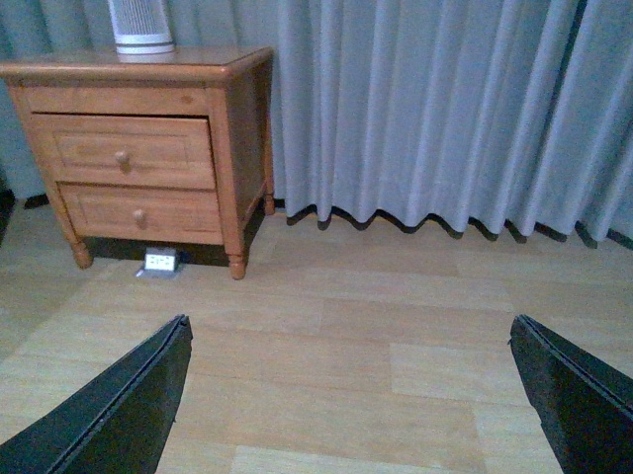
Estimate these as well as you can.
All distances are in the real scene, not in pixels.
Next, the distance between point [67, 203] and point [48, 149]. The distance of point [67, 203] from point [48, 149] is about 5.0 inches.
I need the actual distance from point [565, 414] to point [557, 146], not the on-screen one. Measured in 3D, the distance from point [565, 414] to point [557, 146] is 41.3 inches.
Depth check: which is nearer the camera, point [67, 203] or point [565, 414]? Of the two, point [67, 203] and point [565, 414], the one nearest the camera is point [565, 414].
